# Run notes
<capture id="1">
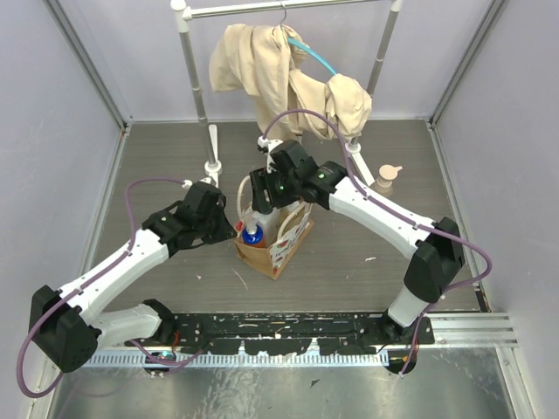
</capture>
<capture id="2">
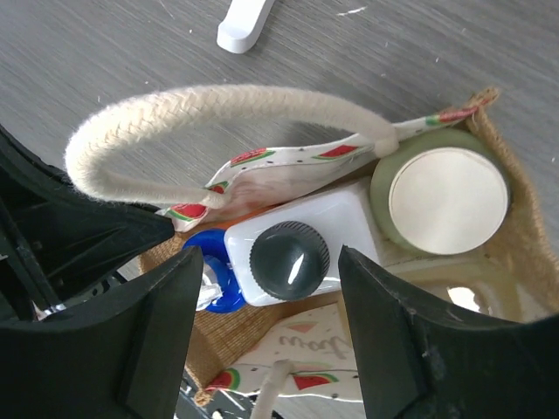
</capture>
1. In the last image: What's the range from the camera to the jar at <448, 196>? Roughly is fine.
15 cm
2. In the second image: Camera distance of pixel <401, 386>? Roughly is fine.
8 cm
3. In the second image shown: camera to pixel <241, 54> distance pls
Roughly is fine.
33 cm
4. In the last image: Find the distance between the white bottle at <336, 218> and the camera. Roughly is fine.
16 cm
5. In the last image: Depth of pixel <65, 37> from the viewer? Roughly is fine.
40 cm
